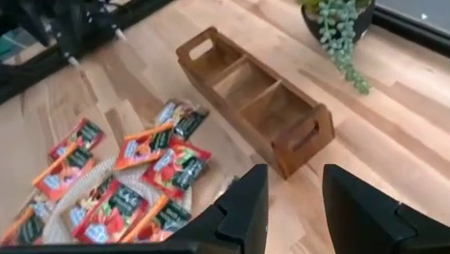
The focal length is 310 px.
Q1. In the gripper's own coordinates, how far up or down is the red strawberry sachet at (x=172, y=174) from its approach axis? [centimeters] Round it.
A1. 13 cm down

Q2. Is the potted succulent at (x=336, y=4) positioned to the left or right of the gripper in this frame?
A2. right

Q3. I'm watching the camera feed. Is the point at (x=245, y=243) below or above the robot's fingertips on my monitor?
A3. below

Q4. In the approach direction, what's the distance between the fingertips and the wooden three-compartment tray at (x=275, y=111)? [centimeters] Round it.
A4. 28 cm

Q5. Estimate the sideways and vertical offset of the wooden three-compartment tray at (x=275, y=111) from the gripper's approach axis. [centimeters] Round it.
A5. 1 cm left and 7 cm down

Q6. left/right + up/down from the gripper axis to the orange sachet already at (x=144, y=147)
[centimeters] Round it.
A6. 18 cm left and 12 cm down

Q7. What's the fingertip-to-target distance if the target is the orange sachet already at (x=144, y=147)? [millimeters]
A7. 355 mm

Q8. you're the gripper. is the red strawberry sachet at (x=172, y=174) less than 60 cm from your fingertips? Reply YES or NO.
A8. YES

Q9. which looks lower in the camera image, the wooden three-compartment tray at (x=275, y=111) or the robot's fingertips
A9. the robot's fingertips

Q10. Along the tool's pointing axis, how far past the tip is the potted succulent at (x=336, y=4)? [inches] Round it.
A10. 13 in

